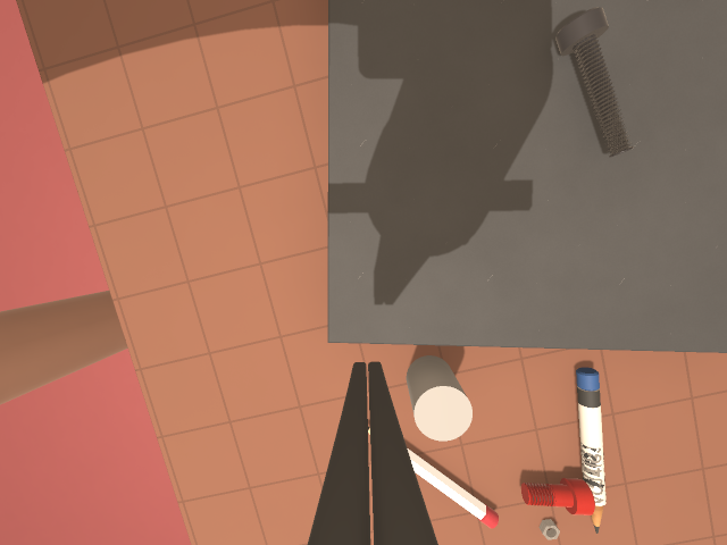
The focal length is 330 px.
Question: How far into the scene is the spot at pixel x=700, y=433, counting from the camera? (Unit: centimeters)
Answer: Estimated at 20.5 centimeters.

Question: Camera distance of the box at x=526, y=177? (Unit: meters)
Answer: The box at x=526, y=177 sits about 0.168 meters away.

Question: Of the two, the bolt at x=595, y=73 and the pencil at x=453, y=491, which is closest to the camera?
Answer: The bolt is the nearer one.

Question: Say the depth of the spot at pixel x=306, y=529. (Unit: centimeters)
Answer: The depth is 22.2 centimeters.

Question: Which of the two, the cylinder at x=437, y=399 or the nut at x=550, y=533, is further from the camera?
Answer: The nut, it's more distant.

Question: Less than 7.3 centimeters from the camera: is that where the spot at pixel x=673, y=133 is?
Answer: no

